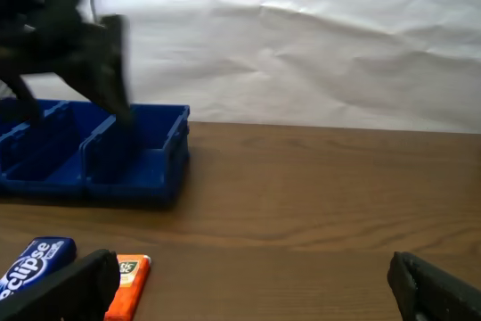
<question>Imagine arms parked at each side of the frame. Which arm, left or right, would need to stretch less to reach the blue candy pack at (x=49, y=253)?</question>
<answer>left</answer>
<question>To move the orange box at (x=134, y=263) to the centre of the picture, should it be slid right or left?</question>
<answer>right</answer>
